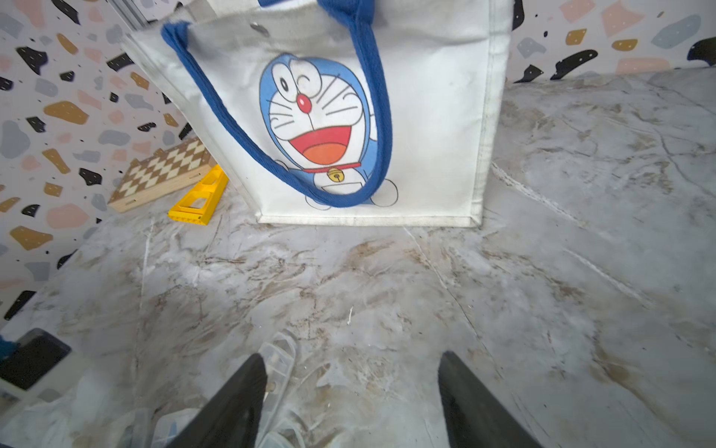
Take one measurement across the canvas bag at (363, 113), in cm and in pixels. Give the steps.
Physical size ≈ 30.5 cm
Endpoints: (183, 113), (498, 113)
Size in pixels = 498 − 183 = 315 px
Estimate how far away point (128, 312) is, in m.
0.372
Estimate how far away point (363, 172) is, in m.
0.264
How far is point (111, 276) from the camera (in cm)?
43.2
